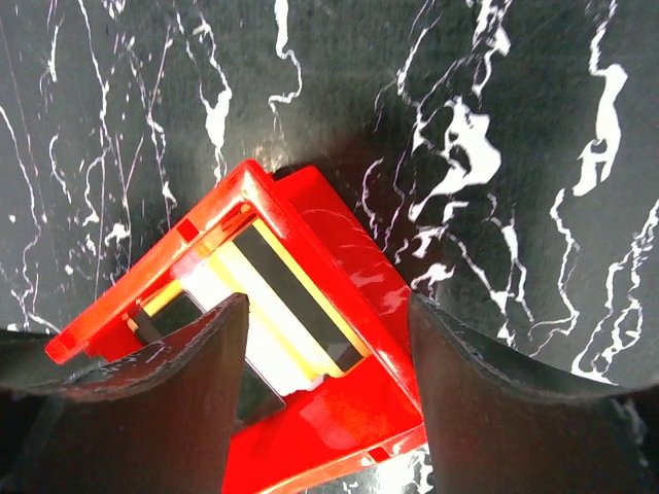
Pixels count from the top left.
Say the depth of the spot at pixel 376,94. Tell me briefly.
About 7.2 in.
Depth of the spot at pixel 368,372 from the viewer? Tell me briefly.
I'd say 8.0 in.
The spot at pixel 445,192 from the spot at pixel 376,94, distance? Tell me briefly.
Looks like 2.2 in.
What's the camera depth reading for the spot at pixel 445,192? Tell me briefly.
About 7.6 in.
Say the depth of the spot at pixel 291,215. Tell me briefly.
Approximately 5.2 in.
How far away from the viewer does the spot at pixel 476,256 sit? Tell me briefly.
Looks like 7.8 in.
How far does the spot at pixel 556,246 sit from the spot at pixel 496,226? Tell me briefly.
It's about 1.1 in.
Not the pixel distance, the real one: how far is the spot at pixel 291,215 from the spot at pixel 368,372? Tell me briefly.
4.2 in
